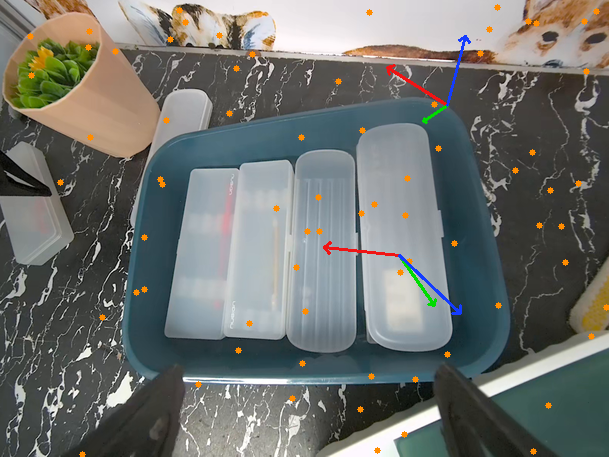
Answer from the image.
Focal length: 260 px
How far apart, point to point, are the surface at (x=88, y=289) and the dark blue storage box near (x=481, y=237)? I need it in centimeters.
approximately 47.6 cm
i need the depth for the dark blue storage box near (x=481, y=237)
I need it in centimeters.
approximately 21.8 cm
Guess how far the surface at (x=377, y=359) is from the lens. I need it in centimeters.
approximately 23.0 cm
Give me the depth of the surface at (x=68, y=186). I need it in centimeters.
approximately 41.6 cm
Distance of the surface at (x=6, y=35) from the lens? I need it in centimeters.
approximately 51.6 cm
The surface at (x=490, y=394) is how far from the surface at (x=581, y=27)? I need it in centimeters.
approximately 40.7 cm
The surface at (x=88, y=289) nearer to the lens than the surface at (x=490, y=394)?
no
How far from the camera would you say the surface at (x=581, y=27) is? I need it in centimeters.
approximately 30.3 cm
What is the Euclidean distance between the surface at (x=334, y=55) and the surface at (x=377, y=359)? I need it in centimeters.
approximately 40.6 cm
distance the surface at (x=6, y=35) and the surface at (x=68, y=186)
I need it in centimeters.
approximately 37.2 cm
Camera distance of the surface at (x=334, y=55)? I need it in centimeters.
approximately 40.5 cm
